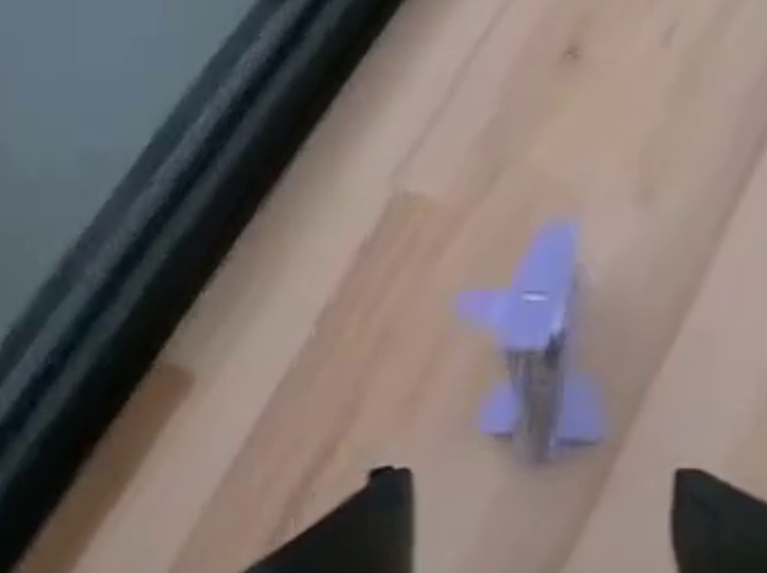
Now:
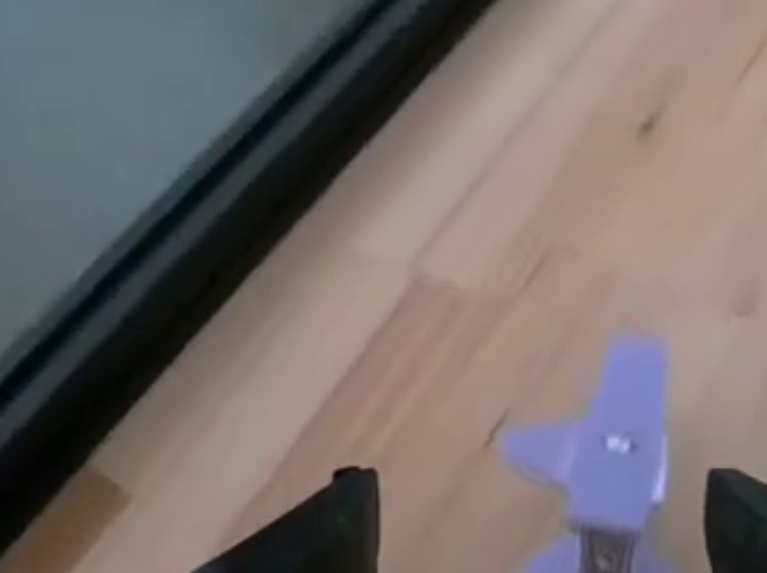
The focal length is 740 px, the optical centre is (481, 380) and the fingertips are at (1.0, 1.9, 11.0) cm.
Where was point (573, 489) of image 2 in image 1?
[505, 331]
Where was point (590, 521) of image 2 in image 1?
[516, 351]
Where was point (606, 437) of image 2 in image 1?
[527, 293]
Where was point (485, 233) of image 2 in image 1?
[447, 152]
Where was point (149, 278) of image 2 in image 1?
[179, 227]
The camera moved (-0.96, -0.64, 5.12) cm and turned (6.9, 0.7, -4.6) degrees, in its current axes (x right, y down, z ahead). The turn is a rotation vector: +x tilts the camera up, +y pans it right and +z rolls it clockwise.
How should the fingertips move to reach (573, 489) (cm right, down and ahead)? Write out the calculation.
In image 1: (505, 331)
Lens distortion: small
Without the rotation = (505, 331) rotated by (-6.9, -0.7, 4.6) degrees = (496, 422)
Shift in x = 496 - 573 = -77 px
Pixels from centre = 496 - 481 = 15 px
Depth = (focal length * move right - pixels from centre * move ahead) / shift = (740 * (-0.96) - 15 * 5.12) / (-77) = (-710.4 - 76.8) / (-77) = -787.2 / (-77) = 10.2 cm
Right of the camera = (x - centre x) * depth / focal length = (573 - 481) * 10.2 / 740 = 1.3 cm
Down from the camera = (y - centre y) * depth / focal length = (489 - 380) * 10.2 / 740 = 1.5 cm
Offset = (right, down, depth) - fingertips = (1.3, 1.5, 10.2) - (1.0, 1.9, 11.0) = (0.3, -0.4, -0.8) cm
Between the fingers? yes
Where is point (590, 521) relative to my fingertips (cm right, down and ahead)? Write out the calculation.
In image 1: (516, 351)
Lens distortion: small
Without the rotation = (516, 351) rotated by (-6.9, -0.7, 4.6) degrees = (506, 443)
Shift in x = 506 - 590 = -84 px
Pixels from centre = 506 - 481 = 25 px
Depth = (focal length * move right - pixels from centre * move ahead) / shift = (740 * (-0.96) - 25 * 5.12) / (-84) = (-710.4 - 128) / (-84) = -838.4 / (-84) = 10.0 cm
Right of the camera = (x - centre x) * depth / focal length = (590 - 481) * 10.0 / 740 = 1.5 cm
Down from the camera = (y - centre y) * depth / focal length = (521 - 380) * 10.0 / 740 = 1.9 cm
Offset = (right, down, depth) - fingertips = (1.5, 1.9, 10.0) - (1.0, 1.9, 11.0) = (0.5, 0.0, -1.0) cm
Between the fingers? yes
